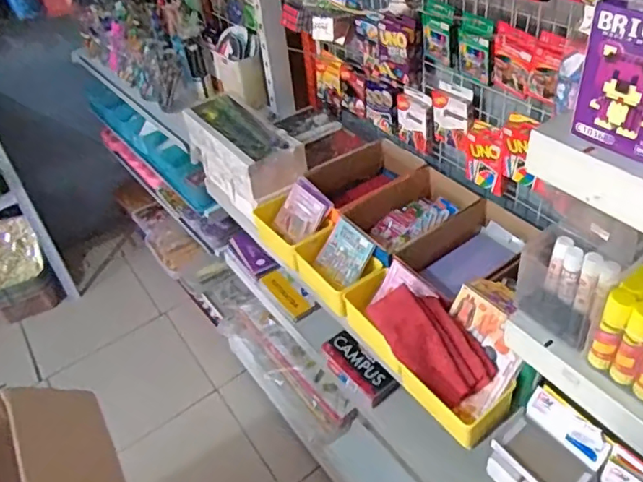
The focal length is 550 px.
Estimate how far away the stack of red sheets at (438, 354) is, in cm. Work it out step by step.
Opposite edges: (387, 292), (475, 393)
Physical size ≈ 20.9 cm
Size in the image = √((475 − 387)² + (393 − 292)²) = 134 px
Depth = focal length × physical size / size in the image = 550 × 20.9 / 134 = 85.8 cm
